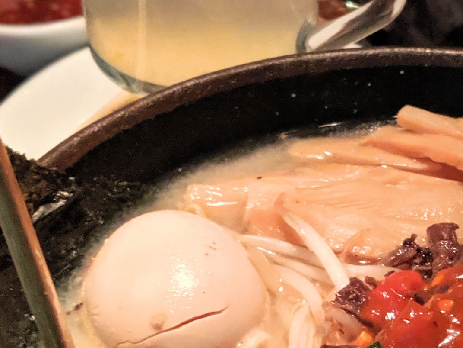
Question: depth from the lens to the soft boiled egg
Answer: Approx. 0.252 m

